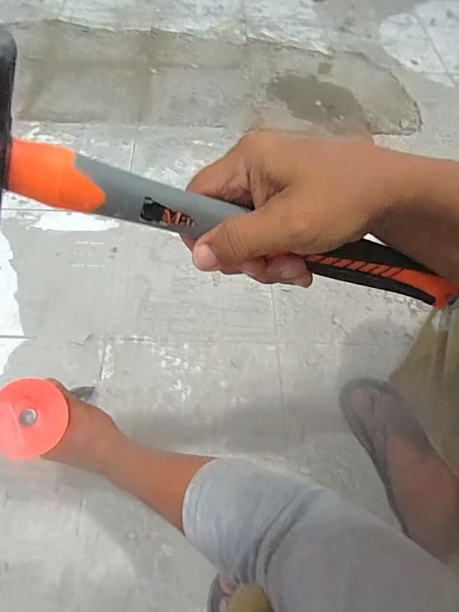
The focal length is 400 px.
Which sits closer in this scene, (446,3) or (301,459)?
(301,459)

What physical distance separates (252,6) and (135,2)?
397 millimetres

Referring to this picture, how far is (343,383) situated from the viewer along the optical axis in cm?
68.7

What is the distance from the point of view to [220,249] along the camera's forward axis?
0.720 feet

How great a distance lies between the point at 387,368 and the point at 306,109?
759 mm

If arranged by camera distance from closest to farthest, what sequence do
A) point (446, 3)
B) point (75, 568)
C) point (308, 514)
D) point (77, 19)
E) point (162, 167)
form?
point (308, 514), point (75, 568), point (162, 167), point (77, 19), point (446, 3)

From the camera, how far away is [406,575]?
8.60 inches

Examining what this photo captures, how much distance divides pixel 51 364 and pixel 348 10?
151.2 centimetres

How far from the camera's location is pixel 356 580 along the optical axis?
21.5 centimetres

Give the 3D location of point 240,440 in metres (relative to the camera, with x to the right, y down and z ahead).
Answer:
(0.015, 0.209, 0.627)

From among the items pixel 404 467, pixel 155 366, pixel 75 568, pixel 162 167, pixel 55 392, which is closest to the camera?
pixel 55 392

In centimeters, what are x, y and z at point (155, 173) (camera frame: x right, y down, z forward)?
(-17.1, -30.0, 90.1)

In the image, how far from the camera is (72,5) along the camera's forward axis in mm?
1280

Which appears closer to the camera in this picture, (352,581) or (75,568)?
(352,581)

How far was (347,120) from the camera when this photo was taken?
1.079 m

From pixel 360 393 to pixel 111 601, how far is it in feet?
1.496

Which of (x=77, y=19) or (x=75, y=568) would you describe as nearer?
(x=75, y=568)

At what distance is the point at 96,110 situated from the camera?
1034mm

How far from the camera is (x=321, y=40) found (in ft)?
4.220

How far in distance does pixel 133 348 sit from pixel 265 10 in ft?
4.252

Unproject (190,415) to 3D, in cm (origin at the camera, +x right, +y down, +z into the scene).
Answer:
(-6.5, 17.4, 63.9)

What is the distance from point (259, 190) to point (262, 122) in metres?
0.925

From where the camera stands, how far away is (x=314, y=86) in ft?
3.841
